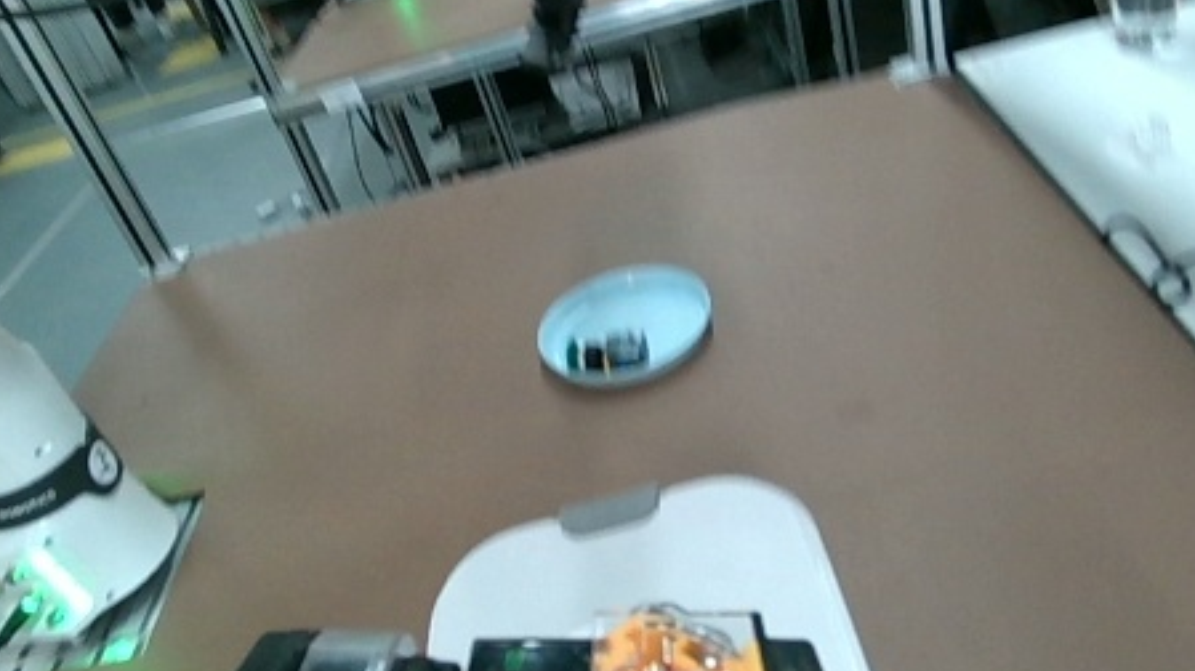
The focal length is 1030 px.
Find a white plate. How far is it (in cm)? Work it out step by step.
Position in the image: (664, 304)
Edge pixels: (538, 348), (708, 305)
Apparent size = √((708 - 538)² + (348 - 305)²) = 175 px
True size ≈ 18.4 cm
Depth = focal length · true size / apparent size = 1030 · 18.4 / 175 = 108.3 cm
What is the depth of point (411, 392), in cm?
110.6
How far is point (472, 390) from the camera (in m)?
1.082
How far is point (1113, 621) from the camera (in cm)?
68.0
